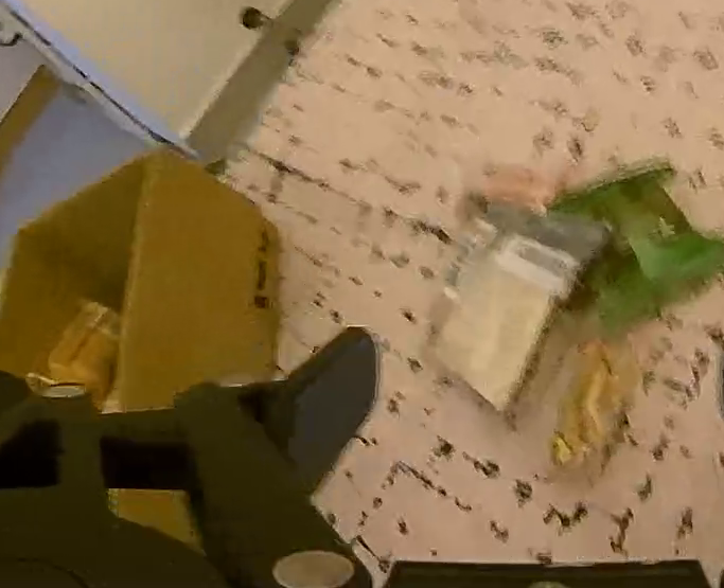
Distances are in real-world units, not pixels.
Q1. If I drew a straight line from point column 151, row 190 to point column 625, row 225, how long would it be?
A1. 0.215m.

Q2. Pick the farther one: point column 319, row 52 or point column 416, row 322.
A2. Point column 319, row 52.

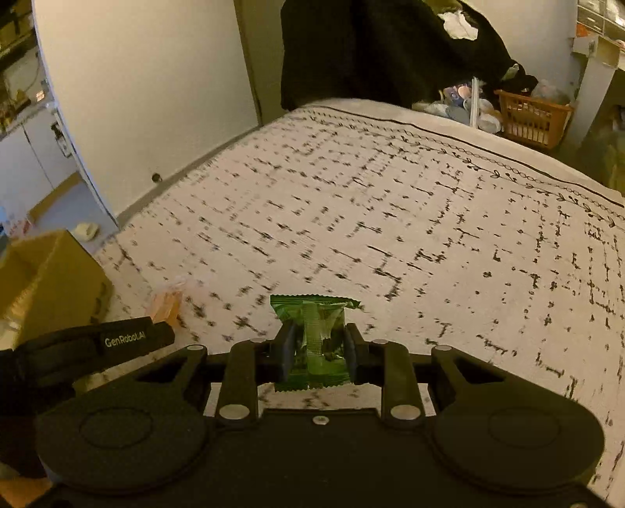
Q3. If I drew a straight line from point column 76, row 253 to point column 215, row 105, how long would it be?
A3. 1.243m.

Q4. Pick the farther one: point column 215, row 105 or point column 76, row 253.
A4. Point column 215, row 105.

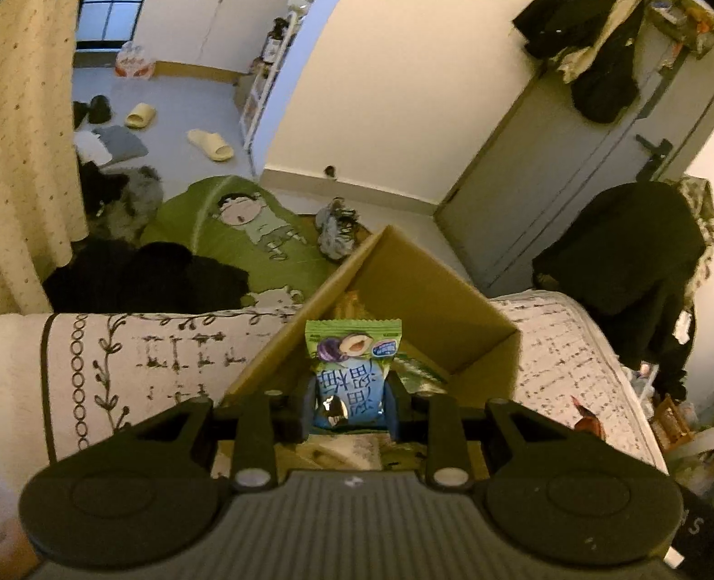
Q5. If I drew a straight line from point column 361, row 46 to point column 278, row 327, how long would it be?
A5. 0.998m.

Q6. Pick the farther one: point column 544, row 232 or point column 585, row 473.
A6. Point column 544, row 232.

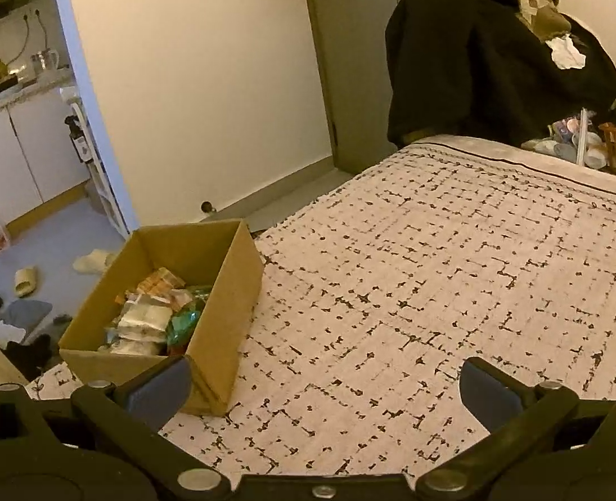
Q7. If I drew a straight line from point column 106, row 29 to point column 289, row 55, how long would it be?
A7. 0.712m.

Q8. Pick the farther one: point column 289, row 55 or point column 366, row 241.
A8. Point column 289, row 55.

